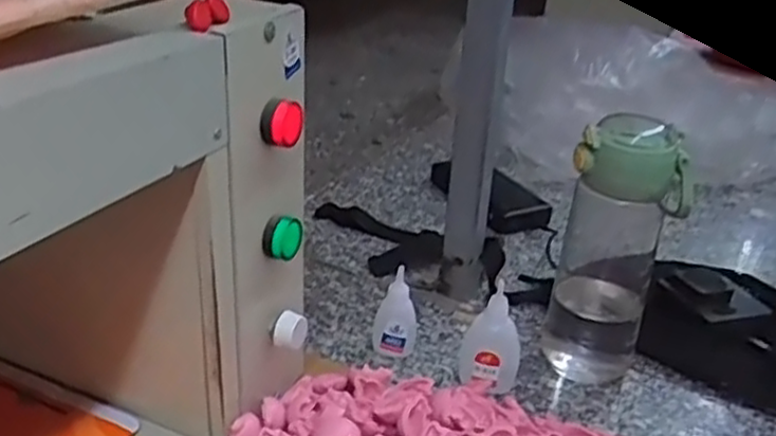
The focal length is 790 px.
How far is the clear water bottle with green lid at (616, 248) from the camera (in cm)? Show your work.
Endpoints: (643, 115), (597, 383)
Physical span ≈ 21.0 cm
Span in the image = √((643 − 597)² + (383 − 115)²) = 272 px
Depth = focal length × physical span / span in the image = 790 × 21.0 / 272 = 61.0 cm
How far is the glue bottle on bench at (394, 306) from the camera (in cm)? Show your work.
Endpoints: (403, 265), (385, 355)
Physical span ≈ 7.5 cm
Span in the image = √((403 − 385)² + (355 − 265)²) = 92 px
Depth = focal length × physical span / span in the image = 790 × 7.5 / 92 = 64.4 cm
